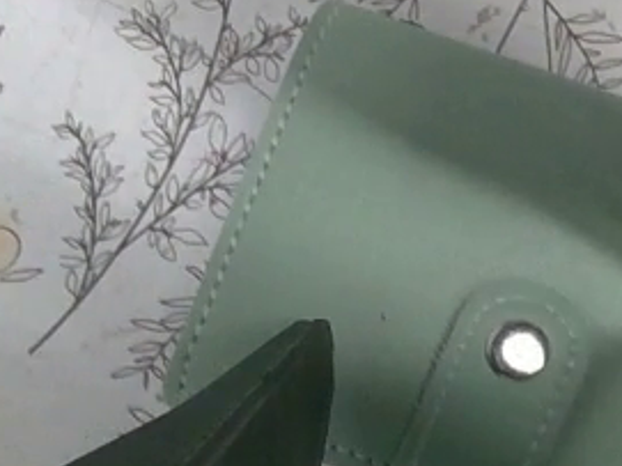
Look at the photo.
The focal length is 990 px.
<question>depth of the card holder at <444, 196>
Use m.</question>
<answer>About 0.17m.</answer>
<question>Checking: how far is pixel <294, 304> from pixel <375, 168> in m?</question>
<answer>Just about 0.03m.</answer>
<question>Quick one: depth of pixel <17, 354> in m?</question>
<answer>Somewhere near 0.19m.</answer>
<question>Which has the larger distance to the camera, pixel <572, 301> or pixel <157, 278>?</question>
<answer>Pixel <157, 278>, it's more distant.</answer>
<question>From the camera, how far is pixel <294, 304> in m?</question>
<answer>Roughly 0.17m.</answer>
<question>Compute the depth of pixel <375, 168> in camera coordinates. Use m.</question>
<answer>That's 0.17m.</answer>
<question>dist the card holder at <444, 196> to pixel <262, 210> in m?</question>
<answer>~0.03m</answer>
<question>What's the camera's distance to pixel <391, 187> in m?</question>
<answer>Somewhere near 0.17m.</answer>
